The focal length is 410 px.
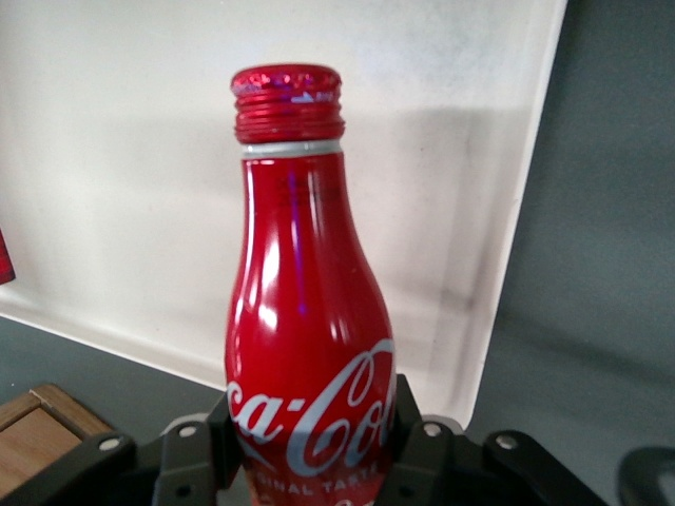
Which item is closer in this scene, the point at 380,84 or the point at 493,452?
the point at 493,452

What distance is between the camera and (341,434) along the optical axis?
103mm

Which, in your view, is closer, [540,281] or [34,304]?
[540,281]

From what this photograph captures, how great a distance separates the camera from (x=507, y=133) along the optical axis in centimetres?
15.7

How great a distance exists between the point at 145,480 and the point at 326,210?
7.7cm

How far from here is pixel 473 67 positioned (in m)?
0.153

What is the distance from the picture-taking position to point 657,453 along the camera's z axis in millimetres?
178

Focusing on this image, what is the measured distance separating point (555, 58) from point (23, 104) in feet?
0.900

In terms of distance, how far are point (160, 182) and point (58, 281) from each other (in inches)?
4.86

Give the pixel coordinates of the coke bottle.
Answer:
(306, 316)

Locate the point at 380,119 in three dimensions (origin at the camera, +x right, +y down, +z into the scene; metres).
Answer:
(0.016, -0.056, 0.170)

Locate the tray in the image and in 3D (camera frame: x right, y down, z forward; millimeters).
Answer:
(127,190), at (-121, -36, 227)

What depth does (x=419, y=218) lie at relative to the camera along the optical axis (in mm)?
178

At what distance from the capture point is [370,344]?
10.3 centimetres

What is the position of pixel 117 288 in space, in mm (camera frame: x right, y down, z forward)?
(-142, 22, 255)

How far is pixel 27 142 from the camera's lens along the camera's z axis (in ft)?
0.788

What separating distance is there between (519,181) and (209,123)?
144 millimetres

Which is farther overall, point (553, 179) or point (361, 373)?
point (553, 179)

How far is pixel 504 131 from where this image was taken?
0.514 ft
